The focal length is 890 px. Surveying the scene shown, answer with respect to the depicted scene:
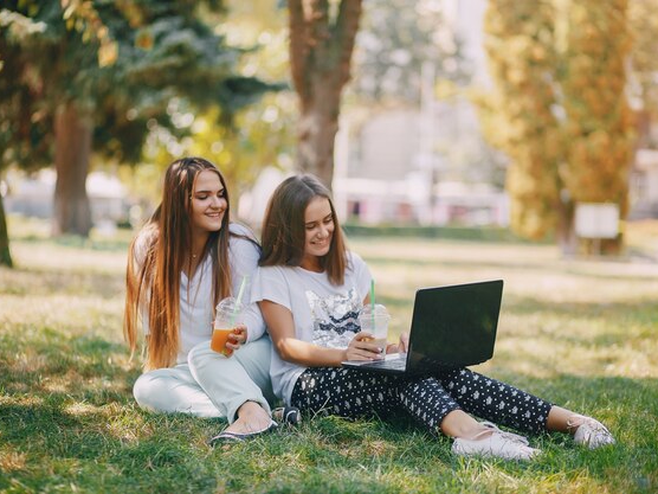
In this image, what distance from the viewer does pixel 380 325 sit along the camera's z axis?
12.1 feet

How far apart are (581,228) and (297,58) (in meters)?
13.0

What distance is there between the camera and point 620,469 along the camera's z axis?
3239mm

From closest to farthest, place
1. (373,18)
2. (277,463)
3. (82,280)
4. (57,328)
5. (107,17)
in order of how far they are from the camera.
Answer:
1. (277,463)
2. (57,328)
3. (82,280)
4. (107,17)
5. (373,18)

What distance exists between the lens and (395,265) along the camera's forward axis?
53.2ft

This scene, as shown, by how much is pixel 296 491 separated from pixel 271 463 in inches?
13.9

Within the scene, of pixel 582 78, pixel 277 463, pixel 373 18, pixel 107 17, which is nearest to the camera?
pixel 277 463

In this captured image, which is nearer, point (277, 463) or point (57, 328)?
point (277, 463)

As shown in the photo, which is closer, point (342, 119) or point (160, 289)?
point (160, 289)

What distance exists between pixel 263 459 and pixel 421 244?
86.1ft

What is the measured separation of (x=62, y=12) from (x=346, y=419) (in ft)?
37.2

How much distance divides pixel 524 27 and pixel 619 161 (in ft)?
13.6

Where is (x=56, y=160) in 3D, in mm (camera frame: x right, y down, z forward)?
(-5632, -1784, 18339)

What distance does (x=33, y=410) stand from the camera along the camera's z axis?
401cm

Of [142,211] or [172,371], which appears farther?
[142,211]

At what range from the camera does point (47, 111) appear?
56.1 ft

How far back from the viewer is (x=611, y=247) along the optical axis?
871 inches

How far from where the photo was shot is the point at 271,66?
2925 cm

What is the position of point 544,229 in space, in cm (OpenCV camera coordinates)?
(559, -46, 2310)

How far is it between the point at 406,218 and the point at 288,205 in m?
57.1

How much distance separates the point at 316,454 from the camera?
3.46 metres

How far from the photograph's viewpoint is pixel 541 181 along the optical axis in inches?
895

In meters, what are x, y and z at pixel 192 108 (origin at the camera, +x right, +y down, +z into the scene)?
(-2.62, -2.65, 17.02)
